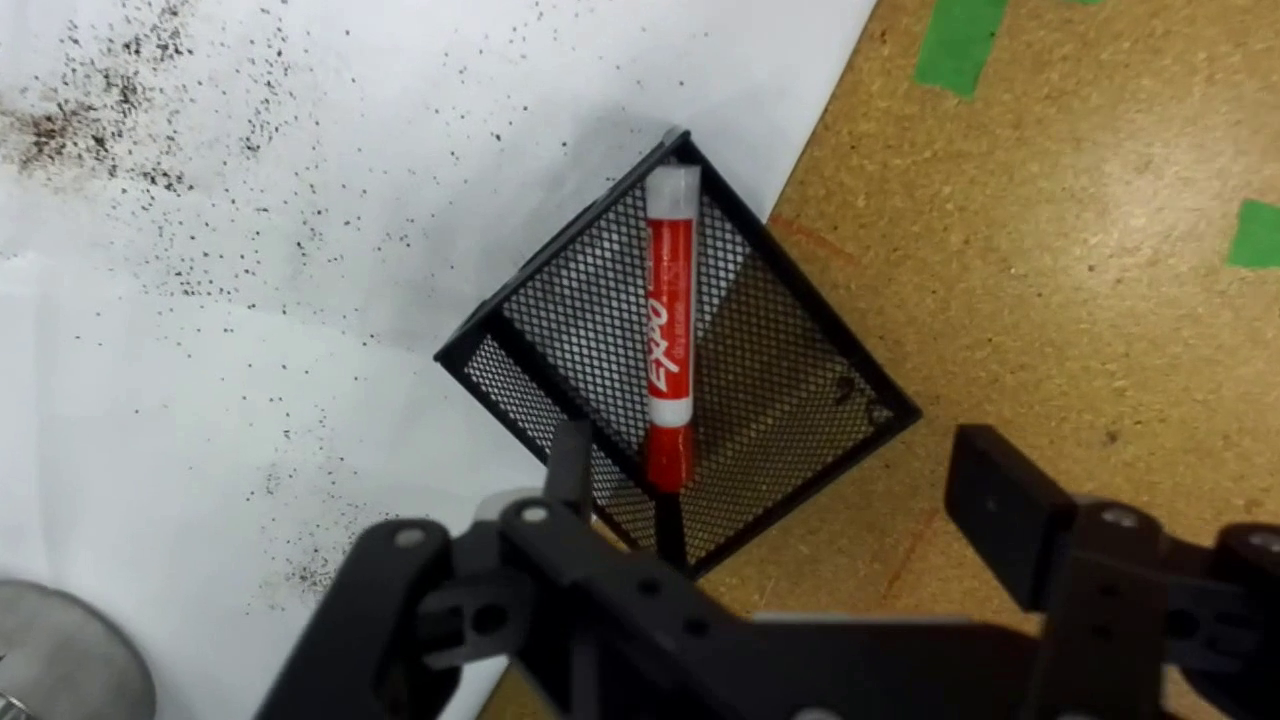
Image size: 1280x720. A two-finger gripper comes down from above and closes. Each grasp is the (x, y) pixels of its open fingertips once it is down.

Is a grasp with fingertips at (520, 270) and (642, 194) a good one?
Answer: No

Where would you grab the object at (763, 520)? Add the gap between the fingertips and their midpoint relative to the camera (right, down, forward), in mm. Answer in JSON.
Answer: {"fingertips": [[611, 397], [727, 326]], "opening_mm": 51, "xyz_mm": [10, 0, 271]}

